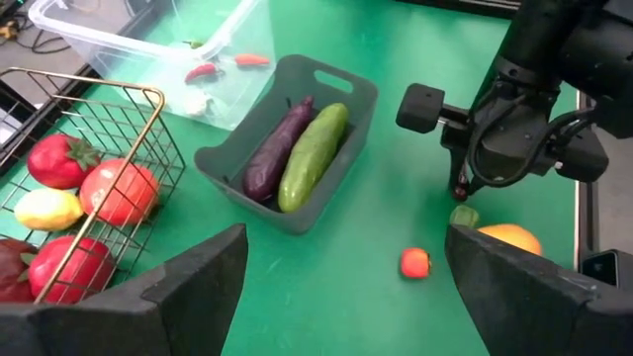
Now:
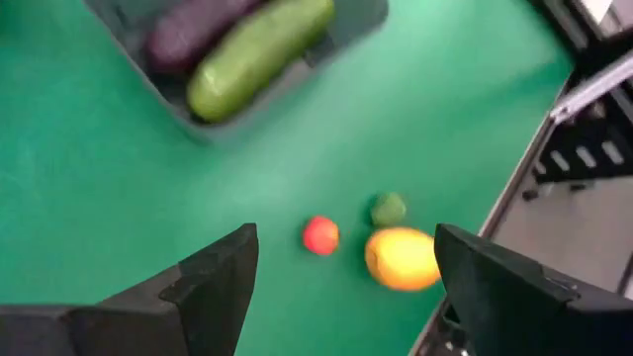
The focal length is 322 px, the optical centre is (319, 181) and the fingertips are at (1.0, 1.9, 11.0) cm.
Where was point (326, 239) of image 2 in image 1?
[419, 261]
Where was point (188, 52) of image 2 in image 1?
[267, 180]
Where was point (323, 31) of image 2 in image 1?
[347, 123]
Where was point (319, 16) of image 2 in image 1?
[338, 116]
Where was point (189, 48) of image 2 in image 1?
[267, 177]
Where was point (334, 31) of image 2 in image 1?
[352, 119]
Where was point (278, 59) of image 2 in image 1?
[323, 156]
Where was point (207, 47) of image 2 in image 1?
[281, 171]
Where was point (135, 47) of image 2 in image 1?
[240, 194]
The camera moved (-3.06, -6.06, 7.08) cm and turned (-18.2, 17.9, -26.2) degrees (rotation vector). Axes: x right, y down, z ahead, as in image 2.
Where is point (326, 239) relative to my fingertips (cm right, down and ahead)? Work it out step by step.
In image 1: (419, 261)
Lens distortion: small
Corrected for the turn = (419, 261) rotated by (18.2, -17.9, 26.2) degrees = (297, 170)
Disparity in y = 170 − 239 = -69 px
Pixels from centre = 170 − 181 = -11 px
Depth = (focal length × move down − pixels from centre × move ahead) / disparity = (322 × (-6.06) − (-11) × 7.08) / (-69) = (-1951.32 − (-77.88)) / (-69) = -1873.44 / (-69) = 27.2 cm
Right of the camera = (x − centre x) × depth / focal length = (326 − 319) × 27.2 / 322 = 0.6 cm
Down from the camera = (y − centre y) × depth / focal length = (239 − 181) × 27.2 / 322 = 4.9 cm
From the fingertips = (right, down, depth) − fingertips = (0.6, 4.9, 27.2) − (1.0, 1.9, 11.0) = (-0.4, 3.0, 16.2) cm
Would closing now pinch that exact spot? no
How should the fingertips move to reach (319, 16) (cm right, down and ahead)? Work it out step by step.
In image 1: (338, 116)
Lens distortion: small
Corrected for the turn = (338, 116) rotated by (18.2, -17.9, 26.2) degrees = (291, -7)
Disparity in x = 291 − 319 = -28 px
Pixels from centre = 291 − 319 = -28 px
Depth = (focal length × move right − pixels from centre × move ahead) / disparity = (322 × (-3.06) − (-28) × 7.08) / (-28) = (-985.32 − (-198.24)) / (-28) = -787.08 / (-28) = 28.1 cm
Right of the camera = (x − centre x) × depth / focal length = (319 − 319) × 28.1 / 322 = 0.0 cm
Down from the camera = (y − centre y) × depth / focal length = (16 − 181) × 28.1 / 322 = -14.4 cm
From the fingertips = (right, down, depth) − fingertips = (0.0, -14.4, 28.1) − (1.0, 1.9, 11.0) = (-1.0, -16.3, 17.1) cm
Would closing now pinch that exact spot? no
